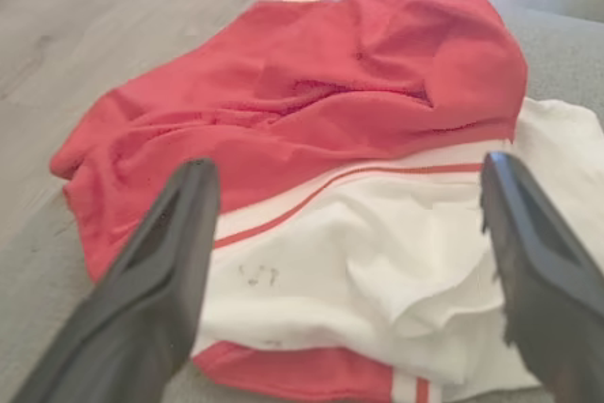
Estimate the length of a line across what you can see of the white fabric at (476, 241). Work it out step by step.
Physical span ≈ 8.8 cm
Edges: (463, 145), (497, 390)
Span in the image = √((497 - 463)² + (390 - 145)²) = 247 px
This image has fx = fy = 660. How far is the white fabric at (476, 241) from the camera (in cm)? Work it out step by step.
Depth = focal length · physical span / span in the image = 660 · 8.8 / 247 = 23.5 cm
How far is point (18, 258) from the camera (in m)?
0.267
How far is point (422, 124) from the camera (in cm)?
25.3
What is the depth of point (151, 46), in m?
1.089
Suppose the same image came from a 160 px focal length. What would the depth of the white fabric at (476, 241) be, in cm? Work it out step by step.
Depth = focal length · physical span / span in the image = 160 · 8.8 / 247 = 5.7 cm
